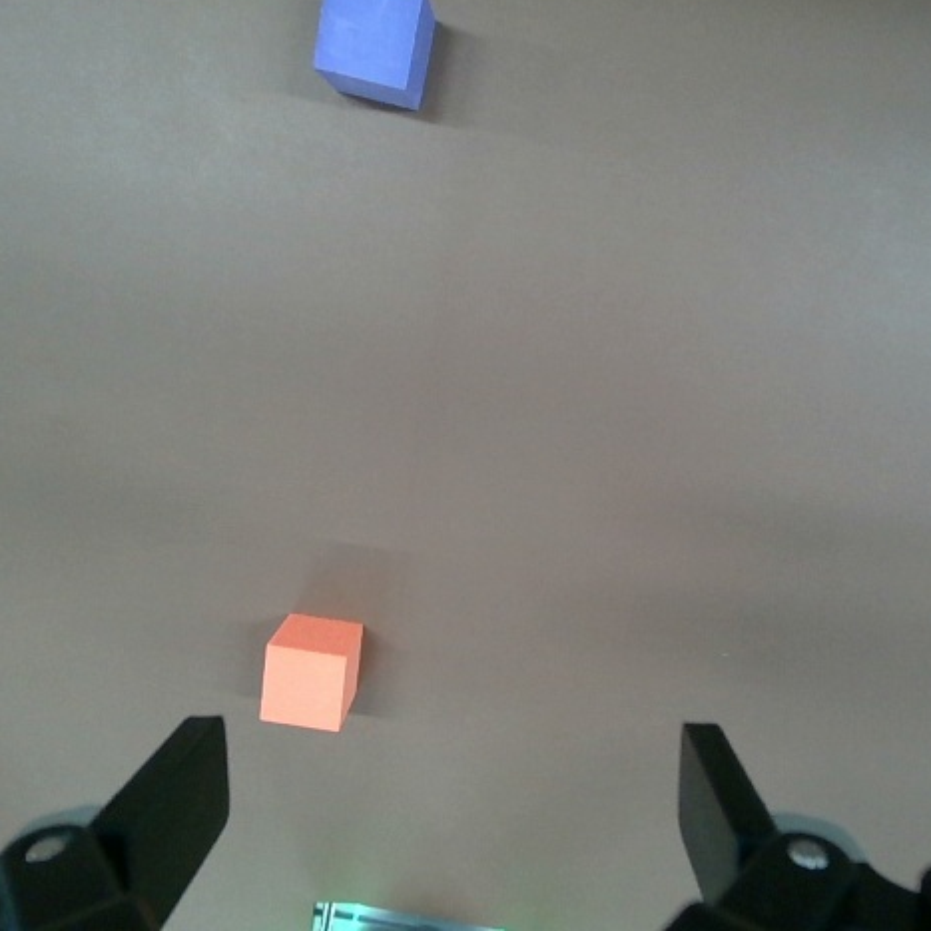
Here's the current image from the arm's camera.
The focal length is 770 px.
Someone sharing the camera's viewpoint is told to glance toward the orange block at [313, 652]. With 12 o'clock straight ahead, should they glance nearer 3 o'clock or 9 o'clock? 9 o'clock
Suppose the image is mirrored top-to-bottom; is the orange block at [313, 652] then positioned higher in it than the blue block at [375, 34]? yes
